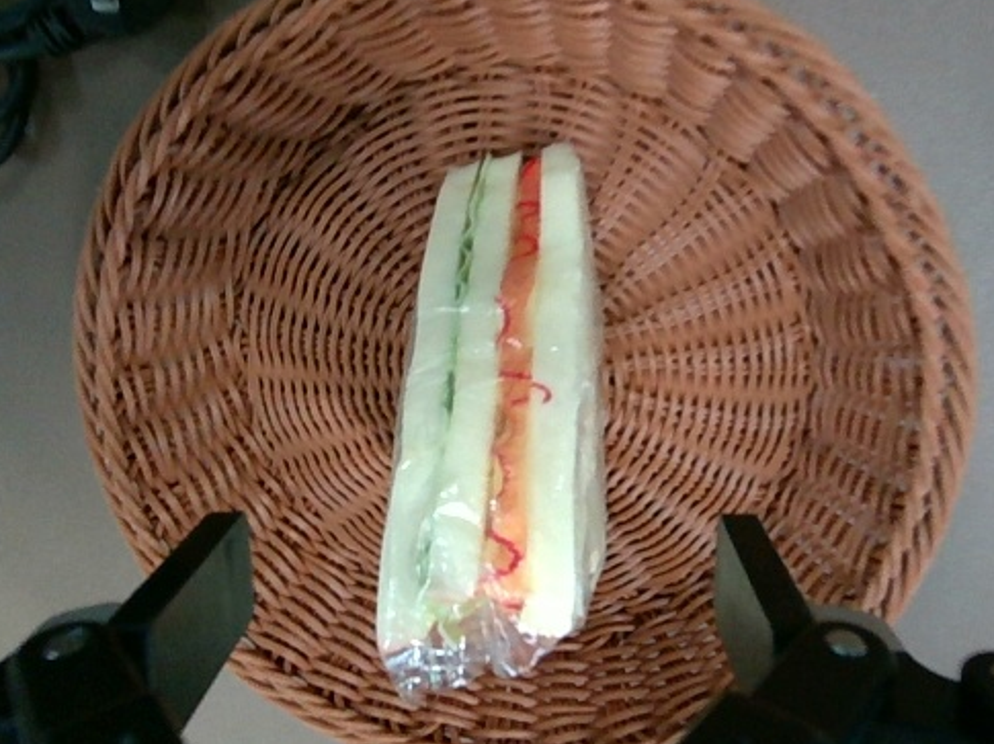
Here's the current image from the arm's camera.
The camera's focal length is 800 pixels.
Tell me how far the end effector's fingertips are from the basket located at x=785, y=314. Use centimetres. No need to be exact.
The distance separating the basket from the fingertips is 16 centimeters.
